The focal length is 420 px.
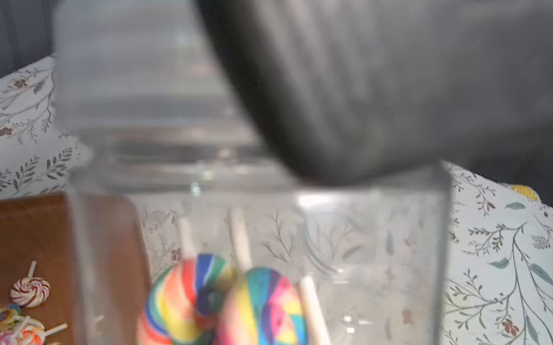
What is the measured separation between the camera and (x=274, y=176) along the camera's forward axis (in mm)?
54

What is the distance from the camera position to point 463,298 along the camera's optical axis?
425mm

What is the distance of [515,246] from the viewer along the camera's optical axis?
0.49m

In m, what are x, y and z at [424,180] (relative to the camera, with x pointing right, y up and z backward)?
(0.042, -0.003, -0.126)

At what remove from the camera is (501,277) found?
1.496 ft

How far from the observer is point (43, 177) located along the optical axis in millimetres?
422

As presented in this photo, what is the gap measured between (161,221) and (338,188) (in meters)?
0.03

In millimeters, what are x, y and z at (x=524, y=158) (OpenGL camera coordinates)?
(332, 13, -598)

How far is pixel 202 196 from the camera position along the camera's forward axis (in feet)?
0.18

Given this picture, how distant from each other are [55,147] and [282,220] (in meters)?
0.47

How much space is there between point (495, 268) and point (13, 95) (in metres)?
0.58

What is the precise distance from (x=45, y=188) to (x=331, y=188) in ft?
1.44

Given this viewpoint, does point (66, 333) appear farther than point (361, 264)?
Yes

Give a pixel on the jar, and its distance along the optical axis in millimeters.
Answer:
(257, 234), 56 millimeters

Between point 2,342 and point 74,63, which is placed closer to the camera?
point 74,63

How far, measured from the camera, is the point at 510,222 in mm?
525

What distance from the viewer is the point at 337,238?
2.23 inches

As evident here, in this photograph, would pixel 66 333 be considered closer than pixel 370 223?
No
